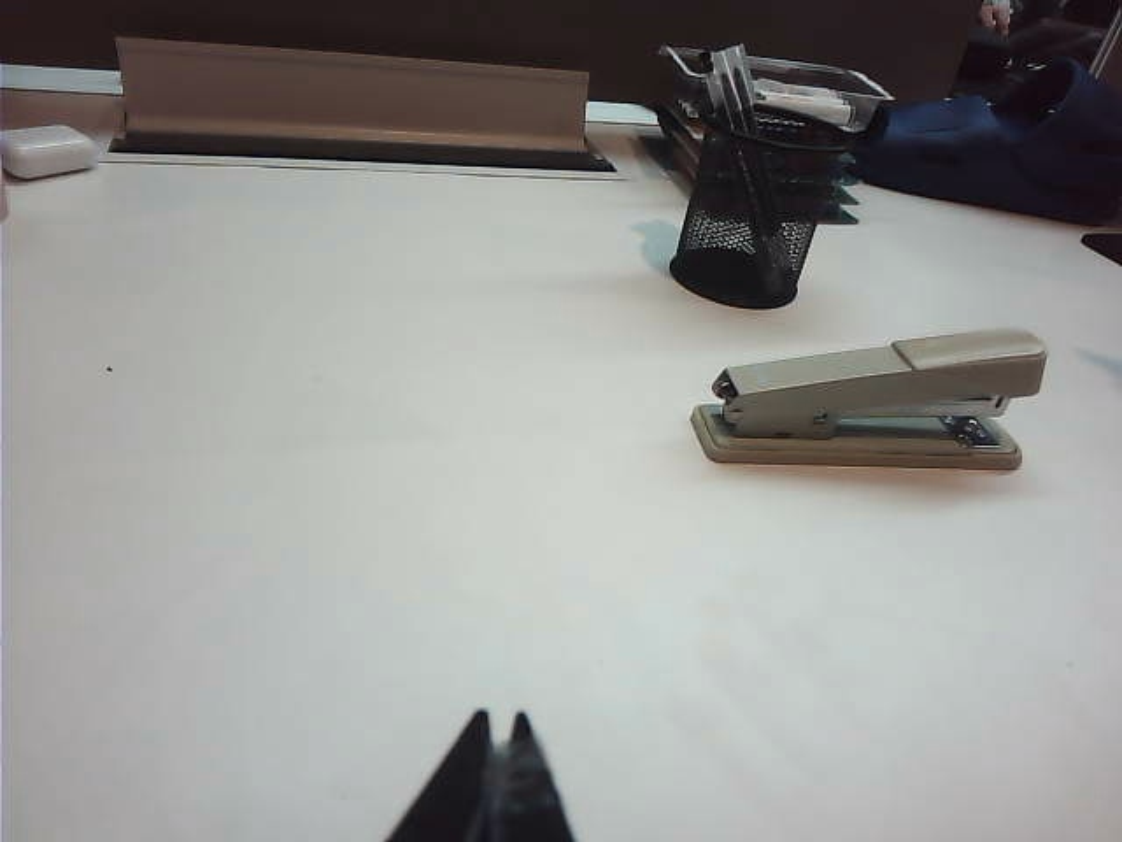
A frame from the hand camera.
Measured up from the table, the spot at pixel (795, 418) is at 0.020 metres.
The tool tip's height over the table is 0.125 metres.
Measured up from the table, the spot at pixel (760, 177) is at 0.076 metres.
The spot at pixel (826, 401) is 0.030 metres above the table.
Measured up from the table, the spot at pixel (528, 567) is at 0.000 metres.
